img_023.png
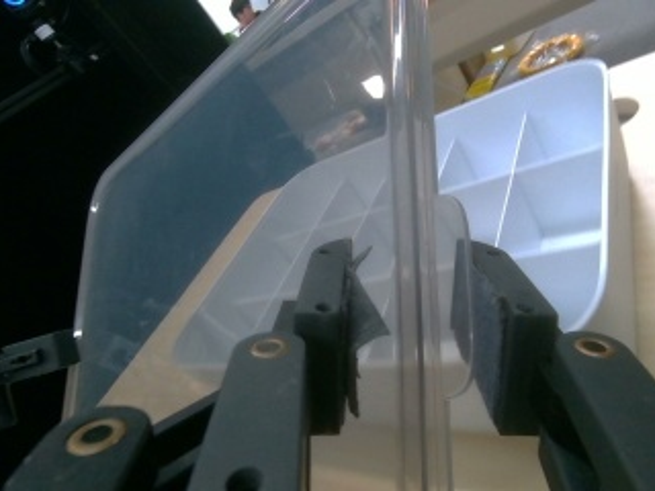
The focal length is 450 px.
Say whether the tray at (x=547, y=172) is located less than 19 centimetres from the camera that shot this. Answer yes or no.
No.

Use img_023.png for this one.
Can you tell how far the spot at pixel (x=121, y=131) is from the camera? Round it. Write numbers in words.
One hundred forty-seven centimetres.

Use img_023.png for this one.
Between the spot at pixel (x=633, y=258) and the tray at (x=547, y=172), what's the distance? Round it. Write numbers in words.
Seven centimetres.

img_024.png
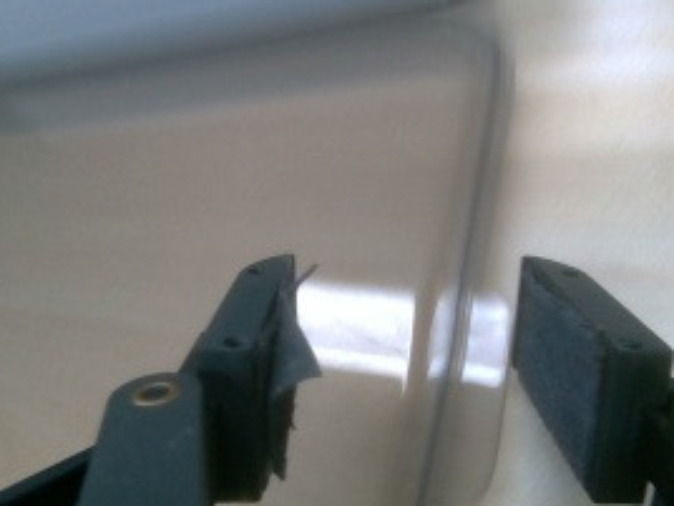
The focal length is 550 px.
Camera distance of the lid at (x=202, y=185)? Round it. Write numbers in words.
Nineteen centimetres.

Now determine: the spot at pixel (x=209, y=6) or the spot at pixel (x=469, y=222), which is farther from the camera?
The spot at pixel (x=209, y=6).

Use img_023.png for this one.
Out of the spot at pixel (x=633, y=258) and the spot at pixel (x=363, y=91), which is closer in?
The spot at pixel (x=363, y=91).

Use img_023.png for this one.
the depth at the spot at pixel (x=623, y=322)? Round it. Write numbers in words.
Eighteen centimetres.

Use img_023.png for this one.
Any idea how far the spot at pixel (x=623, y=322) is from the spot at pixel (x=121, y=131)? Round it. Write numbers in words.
One hundred fifty-six centimetres.

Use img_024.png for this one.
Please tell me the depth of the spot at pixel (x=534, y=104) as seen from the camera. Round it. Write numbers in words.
Fifteen centimetres.

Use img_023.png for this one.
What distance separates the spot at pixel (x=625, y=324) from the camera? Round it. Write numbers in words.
Nineteen centimetres.

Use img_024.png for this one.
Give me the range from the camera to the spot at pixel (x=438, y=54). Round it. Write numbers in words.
Eighteen centimetres.

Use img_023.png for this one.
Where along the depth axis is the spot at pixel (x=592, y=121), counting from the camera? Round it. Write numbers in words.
Thirty centimetres.

